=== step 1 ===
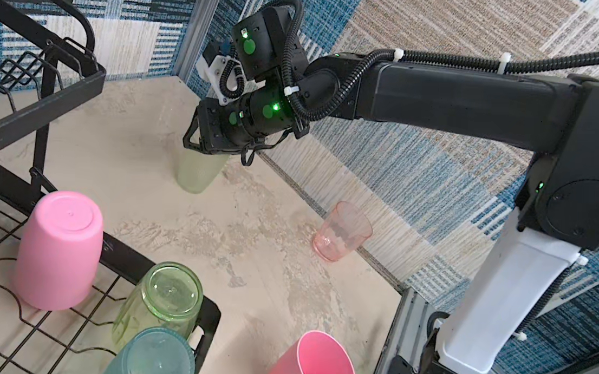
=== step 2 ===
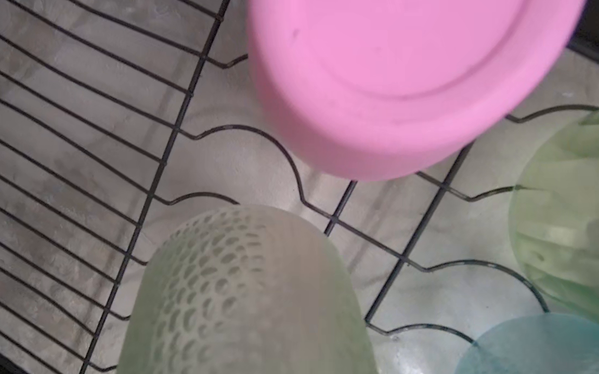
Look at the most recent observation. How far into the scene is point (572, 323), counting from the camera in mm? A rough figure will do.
164
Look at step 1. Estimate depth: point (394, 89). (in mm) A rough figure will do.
395
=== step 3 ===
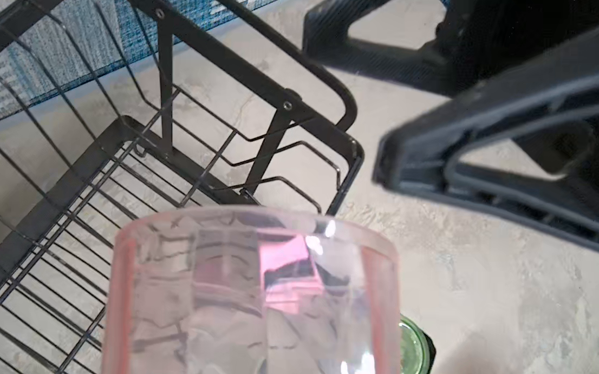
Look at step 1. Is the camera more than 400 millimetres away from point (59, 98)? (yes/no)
No
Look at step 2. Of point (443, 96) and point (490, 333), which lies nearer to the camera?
point (443, 96)
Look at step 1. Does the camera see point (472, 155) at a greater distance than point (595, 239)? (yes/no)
Yes
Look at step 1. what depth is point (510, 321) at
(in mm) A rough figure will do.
421
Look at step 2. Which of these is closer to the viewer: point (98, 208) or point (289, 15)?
point (289, 15)
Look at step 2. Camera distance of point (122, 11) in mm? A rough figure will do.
188
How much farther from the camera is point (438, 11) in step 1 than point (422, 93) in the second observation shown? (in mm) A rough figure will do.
604
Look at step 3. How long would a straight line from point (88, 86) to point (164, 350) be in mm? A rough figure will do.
475
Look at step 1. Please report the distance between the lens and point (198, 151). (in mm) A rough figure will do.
524
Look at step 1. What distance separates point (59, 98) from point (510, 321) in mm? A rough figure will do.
473
